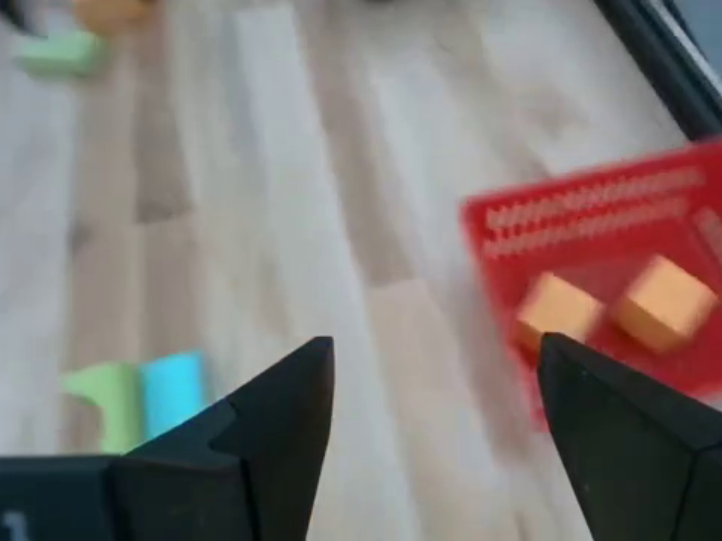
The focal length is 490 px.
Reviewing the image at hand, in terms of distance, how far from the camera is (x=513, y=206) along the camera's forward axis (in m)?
0.24

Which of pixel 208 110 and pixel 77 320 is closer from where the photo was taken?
pixel 77 320

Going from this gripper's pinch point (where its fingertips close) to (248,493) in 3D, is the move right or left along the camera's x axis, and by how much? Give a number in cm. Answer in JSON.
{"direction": "left", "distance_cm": 3.1}

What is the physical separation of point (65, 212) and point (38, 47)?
6.82 inches

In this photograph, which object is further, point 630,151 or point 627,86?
point 627,86

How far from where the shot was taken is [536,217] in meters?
0.25

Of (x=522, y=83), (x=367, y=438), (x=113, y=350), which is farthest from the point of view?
(x=522, y=83)

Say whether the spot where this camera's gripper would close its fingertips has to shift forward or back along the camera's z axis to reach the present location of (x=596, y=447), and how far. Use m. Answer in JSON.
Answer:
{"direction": "back", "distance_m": 0.030}

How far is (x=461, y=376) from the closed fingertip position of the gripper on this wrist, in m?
0.16

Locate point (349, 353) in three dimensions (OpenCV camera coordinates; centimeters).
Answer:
(-0.6, 4.5, 26.9)

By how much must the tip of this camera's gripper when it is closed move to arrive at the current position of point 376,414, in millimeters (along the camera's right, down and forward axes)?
(-9, 55, 144)

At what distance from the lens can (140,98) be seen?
1.229ft

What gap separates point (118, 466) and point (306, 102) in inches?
13.49

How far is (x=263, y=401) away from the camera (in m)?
0.07

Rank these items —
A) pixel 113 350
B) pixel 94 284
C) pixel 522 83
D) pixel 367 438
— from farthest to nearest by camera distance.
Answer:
pixel 522 83, pixel 94 284, pixel 113 350, pixel 367 438

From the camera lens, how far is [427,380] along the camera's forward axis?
257 millimetres

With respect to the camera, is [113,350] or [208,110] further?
[208,110]

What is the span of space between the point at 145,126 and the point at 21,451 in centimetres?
22.1

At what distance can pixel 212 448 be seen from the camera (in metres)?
0.06

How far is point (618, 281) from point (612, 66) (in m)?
0.17

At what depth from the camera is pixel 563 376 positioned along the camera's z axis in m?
0.09

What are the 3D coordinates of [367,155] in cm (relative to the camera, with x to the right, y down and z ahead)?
(0.5, -7.6, 32.6)

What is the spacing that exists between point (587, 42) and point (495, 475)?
30.7cm

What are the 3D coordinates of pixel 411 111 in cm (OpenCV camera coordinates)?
(3.5, -10.9, 33.8)

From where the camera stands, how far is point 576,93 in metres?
0.33

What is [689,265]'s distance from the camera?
10.37 inches

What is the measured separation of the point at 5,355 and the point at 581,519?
1.058ft
